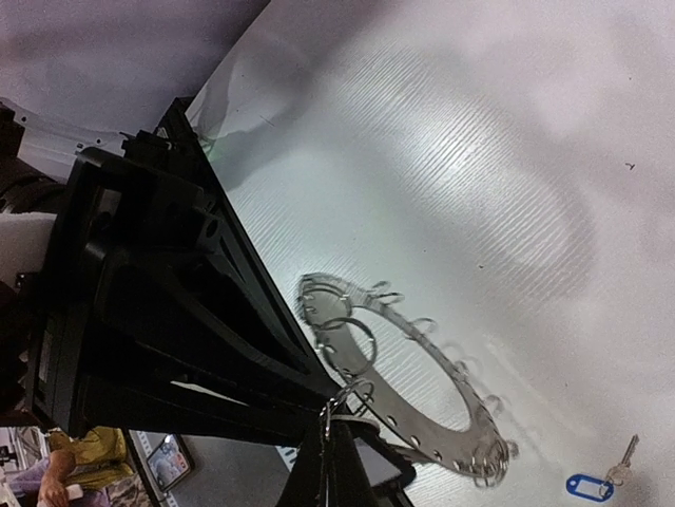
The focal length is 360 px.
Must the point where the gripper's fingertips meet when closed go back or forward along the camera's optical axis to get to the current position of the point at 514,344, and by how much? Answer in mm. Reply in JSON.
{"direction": "forward", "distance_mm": 190}

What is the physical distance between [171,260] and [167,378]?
1.53 inches

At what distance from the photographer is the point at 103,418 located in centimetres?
9.1

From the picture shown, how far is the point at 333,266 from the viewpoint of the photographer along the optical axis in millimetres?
398

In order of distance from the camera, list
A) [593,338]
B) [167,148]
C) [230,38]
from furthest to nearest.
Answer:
[230,38]
[167,148]
[593,338]

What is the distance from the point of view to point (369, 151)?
0.389 meters

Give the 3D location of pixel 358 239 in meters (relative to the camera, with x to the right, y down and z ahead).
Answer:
(0.032, -0.015, 0.385)

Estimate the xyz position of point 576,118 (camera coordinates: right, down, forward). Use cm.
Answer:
(23.2, -12.5, 26.7)

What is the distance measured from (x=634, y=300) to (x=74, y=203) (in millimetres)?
365

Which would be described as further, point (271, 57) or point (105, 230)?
point (271, 57)

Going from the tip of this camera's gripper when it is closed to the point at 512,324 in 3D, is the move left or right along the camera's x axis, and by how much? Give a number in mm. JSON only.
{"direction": "right", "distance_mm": 162}

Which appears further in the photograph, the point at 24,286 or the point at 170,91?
the point at 170,91

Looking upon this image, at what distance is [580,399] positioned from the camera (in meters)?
0.242

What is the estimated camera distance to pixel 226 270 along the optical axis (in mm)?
135

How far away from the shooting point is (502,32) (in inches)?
12.25

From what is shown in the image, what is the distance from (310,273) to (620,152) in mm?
350

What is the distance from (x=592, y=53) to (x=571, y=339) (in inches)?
11.00

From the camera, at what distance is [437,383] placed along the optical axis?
0.317m

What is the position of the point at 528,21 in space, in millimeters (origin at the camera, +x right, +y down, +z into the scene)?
(218, -250, 294)

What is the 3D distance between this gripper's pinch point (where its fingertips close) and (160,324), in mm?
56

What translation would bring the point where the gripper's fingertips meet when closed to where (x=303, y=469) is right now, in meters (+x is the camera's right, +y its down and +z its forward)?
(-0.006, -0.005, -0.025)

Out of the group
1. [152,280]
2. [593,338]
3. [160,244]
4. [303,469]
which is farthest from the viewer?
[593,338]

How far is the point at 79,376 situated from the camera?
0.088 m

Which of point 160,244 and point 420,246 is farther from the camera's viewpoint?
point 420,246

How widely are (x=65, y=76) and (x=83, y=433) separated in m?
0.666

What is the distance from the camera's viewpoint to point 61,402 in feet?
0.293
